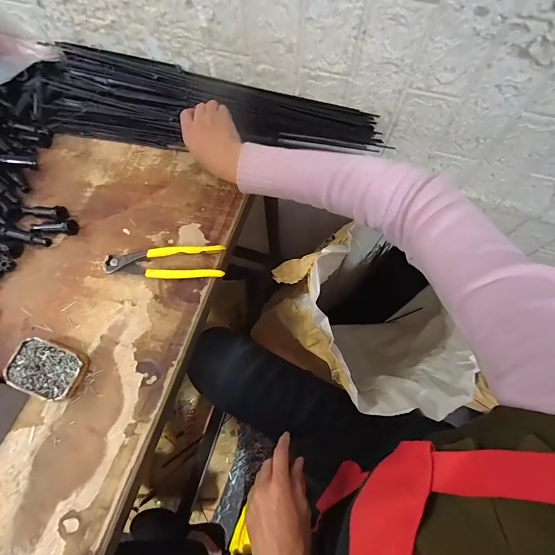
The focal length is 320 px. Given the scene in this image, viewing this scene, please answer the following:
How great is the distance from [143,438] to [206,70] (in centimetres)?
54.7

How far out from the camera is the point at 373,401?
51.5 cm

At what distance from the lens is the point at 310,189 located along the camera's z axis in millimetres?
409

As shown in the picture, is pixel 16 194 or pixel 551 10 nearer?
pixel 551 10

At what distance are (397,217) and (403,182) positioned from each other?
0.039 meters

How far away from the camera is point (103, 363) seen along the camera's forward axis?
415 mm

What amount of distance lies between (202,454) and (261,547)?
59.6cm

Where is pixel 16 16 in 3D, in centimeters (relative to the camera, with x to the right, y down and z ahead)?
(-43.1, -43.1, 53.0)

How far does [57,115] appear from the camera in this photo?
1.744ft

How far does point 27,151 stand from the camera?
524 millimetres

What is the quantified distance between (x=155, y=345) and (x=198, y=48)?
0.448 metres

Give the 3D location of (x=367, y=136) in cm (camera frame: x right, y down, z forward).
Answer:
(14.7, -22.9, 52.0)

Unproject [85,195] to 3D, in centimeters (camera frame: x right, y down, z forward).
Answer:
(-30.0, -12.9, 50.2)

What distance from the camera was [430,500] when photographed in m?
0.230

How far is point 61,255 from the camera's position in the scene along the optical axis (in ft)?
1.545

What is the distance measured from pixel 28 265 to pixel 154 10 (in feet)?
1.344

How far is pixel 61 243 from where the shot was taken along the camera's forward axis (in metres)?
0.476

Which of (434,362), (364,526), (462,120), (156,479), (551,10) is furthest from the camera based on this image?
(156,479)

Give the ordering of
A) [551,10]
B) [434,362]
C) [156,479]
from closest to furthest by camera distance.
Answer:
[551,10], [434,362], [156,479]

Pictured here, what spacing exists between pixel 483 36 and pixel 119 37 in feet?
1.710

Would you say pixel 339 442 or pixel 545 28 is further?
pixel 339 442

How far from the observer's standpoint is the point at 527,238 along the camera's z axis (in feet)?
2.085

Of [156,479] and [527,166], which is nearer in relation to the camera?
[527,166]
